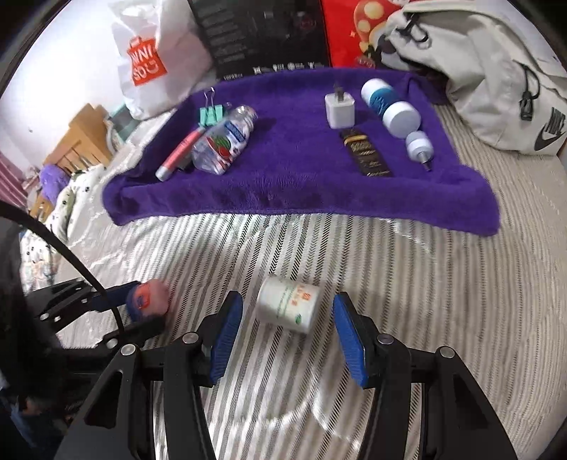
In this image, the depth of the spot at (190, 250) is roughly 6.9 inches.
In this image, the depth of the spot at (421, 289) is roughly 4.9 inches.
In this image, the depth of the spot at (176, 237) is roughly 7.4 inches.
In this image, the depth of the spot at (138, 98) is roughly 11.7 inches.
